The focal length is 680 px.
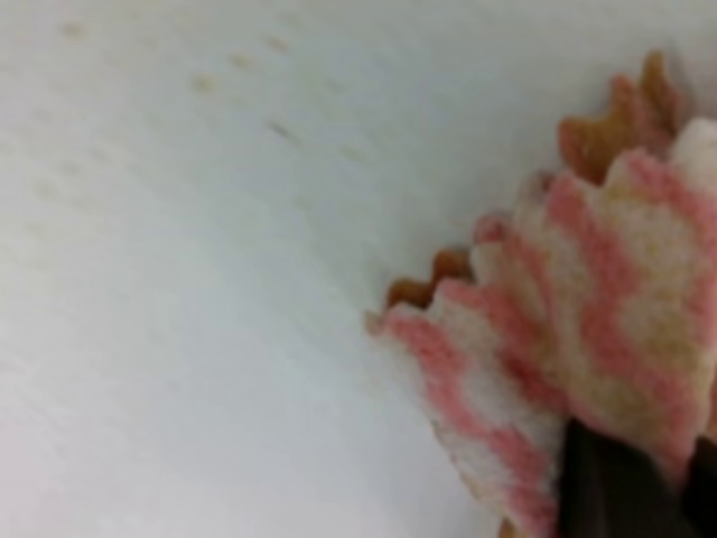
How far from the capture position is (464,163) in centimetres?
11.3

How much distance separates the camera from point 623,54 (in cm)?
10.8

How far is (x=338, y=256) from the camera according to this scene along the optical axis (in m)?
0.118

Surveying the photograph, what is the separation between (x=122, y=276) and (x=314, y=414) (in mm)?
42

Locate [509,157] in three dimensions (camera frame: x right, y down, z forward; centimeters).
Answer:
(2.7, -2.2, 11.2)

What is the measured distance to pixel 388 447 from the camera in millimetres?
126

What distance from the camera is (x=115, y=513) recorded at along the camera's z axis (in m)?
0.134

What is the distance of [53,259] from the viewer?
4.78 inches

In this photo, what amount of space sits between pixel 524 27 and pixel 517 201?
0.088 feet

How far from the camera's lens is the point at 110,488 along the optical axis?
132 mm

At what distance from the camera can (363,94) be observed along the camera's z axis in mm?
111

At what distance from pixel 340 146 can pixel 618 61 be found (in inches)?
1.80

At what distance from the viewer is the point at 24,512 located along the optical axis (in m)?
0.135

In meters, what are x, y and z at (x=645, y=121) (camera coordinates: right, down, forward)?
(0.044, -0.025, 0.102)

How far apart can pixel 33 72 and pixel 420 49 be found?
0.209 ft

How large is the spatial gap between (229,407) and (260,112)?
0.175 feet

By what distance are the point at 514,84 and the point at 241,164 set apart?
46mm

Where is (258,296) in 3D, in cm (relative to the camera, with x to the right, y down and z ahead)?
(-1.6, 0.1, 12.1)
